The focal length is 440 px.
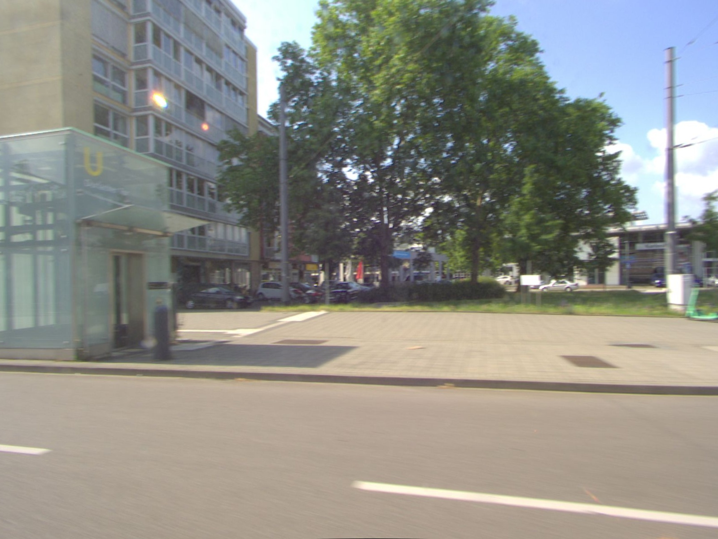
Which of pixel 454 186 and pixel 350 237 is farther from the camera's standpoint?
pixel 350 237

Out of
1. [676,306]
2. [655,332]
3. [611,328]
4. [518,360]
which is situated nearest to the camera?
[518,360]

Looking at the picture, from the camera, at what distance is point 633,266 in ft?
213

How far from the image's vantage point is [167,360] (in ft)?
27.4

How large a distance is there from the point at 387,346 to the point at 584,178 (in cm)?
2942

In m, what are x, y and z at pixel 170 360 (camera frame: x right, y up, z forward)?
(-3.55, -1.65, 8.37)

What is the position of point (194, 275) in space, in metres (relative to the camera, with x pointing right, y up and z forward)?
(-12.48, -0.40, 33.87)

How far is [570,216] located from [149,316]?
1253 inches

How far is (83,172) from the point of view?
9.35 meters

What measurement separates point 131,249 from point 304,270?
140 feet

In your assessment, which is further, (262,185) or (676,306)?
(262,185)

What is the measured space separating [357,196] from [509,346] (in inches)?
898

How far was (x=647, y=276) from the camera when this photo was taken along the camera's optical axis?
2243 inches

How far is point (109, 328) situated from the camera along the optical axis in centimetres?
1144

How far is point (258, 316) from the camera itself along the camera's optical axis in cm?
1782

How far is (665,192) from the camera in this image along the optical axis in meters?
17.7

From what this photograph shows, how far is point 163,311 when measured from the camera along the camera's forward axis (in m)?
12.1

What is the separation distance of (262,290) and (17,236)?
89.8ft

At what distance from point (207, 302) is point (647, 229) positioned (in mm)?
53186

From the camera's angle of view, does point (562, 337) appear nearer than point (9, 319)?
No

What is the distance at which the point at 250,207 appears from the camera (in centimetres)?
2348

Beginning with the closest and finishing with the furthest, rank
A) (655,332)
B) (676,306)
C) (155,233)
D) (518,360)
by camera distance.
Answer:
(518,360) → (155,233) → (655,332) → (676,306)

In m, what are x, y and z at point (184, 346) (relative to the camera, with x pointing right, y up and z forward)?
(-4.10, -1.75, 10.46)
